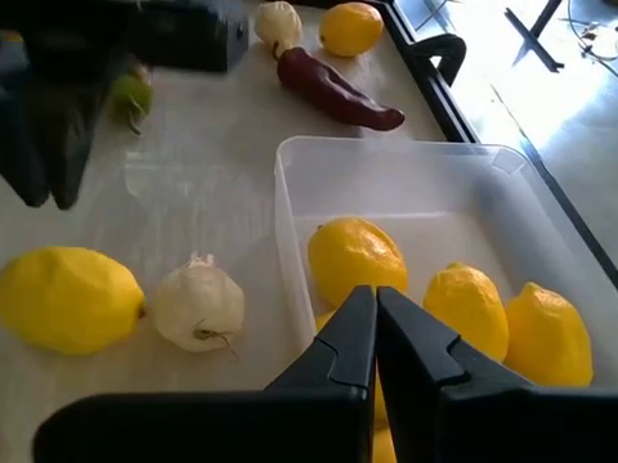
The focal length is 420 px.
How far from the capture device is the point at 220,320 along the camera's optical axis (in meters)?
0.218

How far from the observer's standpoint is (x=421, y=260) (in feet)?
0.997

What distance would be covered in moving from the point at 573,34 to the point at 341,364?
157.01 inches

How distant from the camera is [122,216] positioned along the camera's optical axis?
279 mm

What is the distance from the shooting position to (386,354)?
0.282 feet

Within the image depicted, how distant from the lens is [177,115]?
0.348m

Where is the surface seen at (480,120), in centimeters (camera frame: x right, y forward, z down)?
(89.7, 210.7, -58.0)

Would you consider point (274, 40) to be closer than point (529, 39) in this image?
Yes

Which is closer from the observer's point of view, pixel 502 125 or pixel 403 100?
pixel 403 100

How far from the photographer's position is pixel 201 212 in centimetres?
29.3

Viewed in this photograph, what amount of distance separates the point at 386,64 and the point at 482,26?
9.637 feet

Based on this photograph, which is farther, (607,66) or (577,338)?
(607,66)

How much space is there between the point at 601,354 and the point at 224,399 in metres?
0.287

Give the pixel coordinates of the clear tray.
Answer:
(438, 180)

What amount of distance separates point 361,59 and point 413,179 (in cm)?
22.3

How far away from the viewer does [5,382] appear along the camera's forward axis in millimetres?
209

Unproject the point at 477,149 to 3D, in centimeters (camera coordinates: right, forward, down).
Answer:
(12.3, 29.6, -6.0)

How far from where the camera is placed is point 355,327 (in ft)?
0.258
